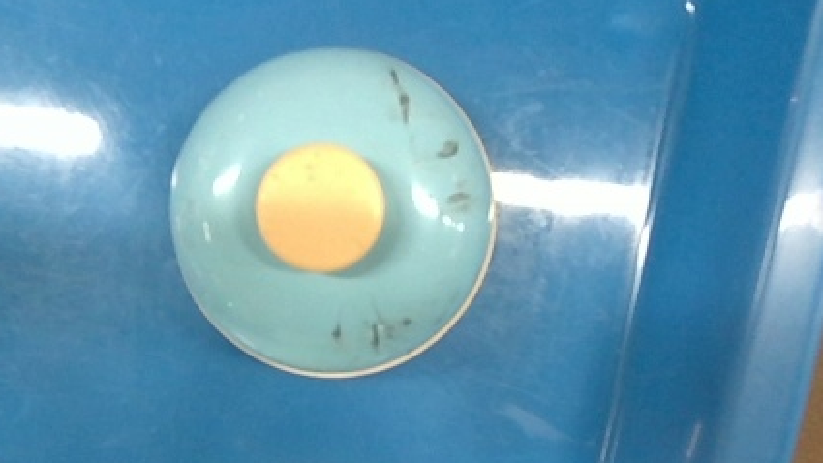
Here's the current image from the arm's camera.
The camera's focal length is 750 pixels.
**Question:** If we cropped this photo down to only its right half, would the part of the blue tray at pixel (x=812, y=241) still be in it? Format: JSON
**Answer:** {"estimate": "yes"}

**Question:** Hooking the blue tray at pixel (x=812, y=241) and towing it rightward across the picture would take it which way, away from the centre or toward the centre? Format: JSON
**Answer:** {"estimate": "away from the centre"}

